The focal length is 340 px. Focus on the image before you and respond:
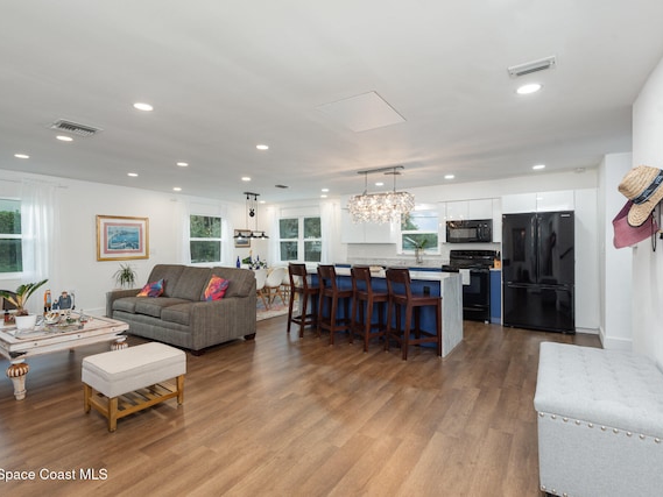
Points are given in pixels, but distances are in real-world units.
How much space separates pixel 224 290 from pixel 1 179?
397 centimetres

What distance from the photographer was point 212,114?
2978 mm

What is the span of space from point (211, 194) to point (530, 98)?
6.68 metres

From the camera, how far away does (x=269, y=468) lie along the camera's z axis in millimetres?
2054

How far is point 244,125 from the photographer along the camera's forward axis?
10.6ft

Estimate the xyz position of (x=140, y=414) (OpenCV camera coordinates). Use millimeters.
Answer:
(-1520, 1322, 2685)

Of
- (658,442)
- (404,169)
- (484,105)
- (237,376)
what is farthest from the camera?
(404,169)

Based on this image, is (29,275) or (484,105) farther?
(29,275)

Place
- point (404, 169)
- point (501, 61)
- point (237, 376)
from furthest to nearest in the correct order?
point (404, 169) → point (237, 376) → point (501, 61)

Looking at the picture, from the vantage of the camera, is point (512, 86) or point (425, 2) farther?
point (512, 86)

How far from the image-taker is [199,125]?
3239 millimetres

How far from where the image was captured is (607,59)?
2.19 meters

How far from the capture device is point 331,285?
16.4 ft

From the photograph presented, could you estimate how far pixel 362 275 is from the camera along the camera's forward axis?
4448mm

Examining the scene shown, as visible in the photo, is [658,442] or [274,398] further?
[274,398]

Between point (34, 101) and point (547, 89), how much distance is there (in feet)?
12.9

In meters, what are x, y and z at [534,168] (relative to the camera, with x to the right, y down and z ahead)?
(3.06, -1.22, 5.30)

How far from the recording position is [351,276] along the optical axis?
4.82m

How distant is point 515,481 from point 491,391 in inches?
50.0

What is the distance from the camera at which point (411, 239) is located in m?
7.23

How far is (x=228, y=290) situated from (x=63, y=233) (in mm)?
3447

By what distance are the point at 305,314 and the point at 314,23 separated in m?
4.09

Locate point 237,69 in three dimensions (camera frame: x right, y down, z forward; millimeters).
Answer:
(-616, -1165, 2217)
